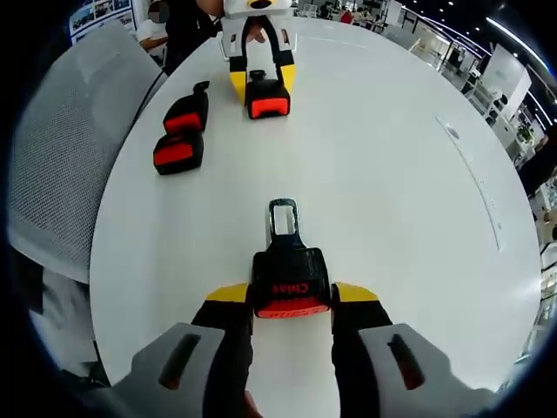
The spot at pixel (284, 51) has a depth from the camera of one hundred sixty-nine millimetres.
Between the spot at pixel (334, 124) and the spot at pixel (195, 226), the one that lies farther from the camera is the spot at pixel (334, 124).
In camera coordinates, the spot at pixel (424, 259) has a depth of one hundred forty-five millimetres.
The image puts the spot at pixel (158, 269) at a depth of one hundred twenty-seven millimetres.
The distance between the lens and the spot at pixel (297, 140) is one hundred ninety-four millimetres.
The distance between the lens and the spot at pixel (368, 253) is one hundred forty-five millimetres.
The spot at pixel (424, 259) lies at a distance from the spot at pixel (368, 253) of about seventy-two millimetres.
